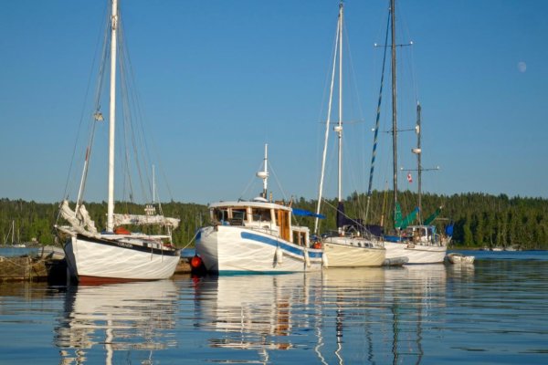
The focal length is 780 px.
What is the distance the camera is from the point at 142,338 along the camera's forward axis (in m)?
15.1

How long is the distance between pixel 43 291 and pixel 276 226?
18511 millimetres

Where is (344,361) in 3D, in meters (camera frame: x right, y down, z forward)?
(1.14, 2.90, 12.65)

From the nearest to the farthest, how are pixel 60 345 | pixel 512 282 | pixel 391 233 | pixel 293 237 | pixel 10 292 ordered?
1. pixel 60 345
2. pixel 10 292
3. pixel 512 282
4. pixel 293 237
5. pixel 391 233

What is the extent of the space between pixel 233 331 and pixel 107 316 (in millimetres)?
4244

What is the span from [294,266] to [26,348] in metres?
34.3

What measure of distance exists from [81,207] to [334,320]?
20931 mm

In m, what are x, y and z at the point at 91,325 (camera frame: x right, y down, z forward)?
(-4.01, 3.14, 17.22)

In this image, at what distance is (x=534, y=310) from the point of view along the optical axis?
2222cm

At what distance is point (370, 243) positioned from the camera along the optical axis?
58438mm

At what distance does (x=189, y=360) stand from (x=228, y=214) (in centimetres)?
3334

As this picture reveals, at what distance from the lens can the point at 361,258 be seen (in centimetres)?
5725

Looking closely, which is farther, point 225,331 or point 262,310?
point 262,310

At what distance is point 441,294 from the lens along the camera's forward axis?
97.0ft

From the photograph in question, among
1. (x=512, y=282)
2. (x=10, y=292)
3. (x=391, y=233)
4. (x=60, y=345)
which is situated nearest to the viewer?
(x=60, y=345)

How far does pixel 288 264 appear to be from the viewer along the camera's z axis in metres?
47.2

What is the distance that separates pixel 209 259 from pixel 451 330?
28.9 metres

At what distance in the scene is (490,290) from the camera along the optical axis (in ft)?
107

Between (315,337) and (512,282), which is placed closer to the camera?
(315,337)

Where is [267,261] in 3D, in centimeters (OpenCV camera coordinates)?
(-40, 459, 4550)

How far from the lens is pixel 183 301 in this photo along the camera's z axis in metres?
24.8

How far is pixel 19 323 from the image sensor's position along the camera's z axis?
59.1ft

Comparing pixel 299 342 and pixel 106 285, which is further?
pixel 106 285
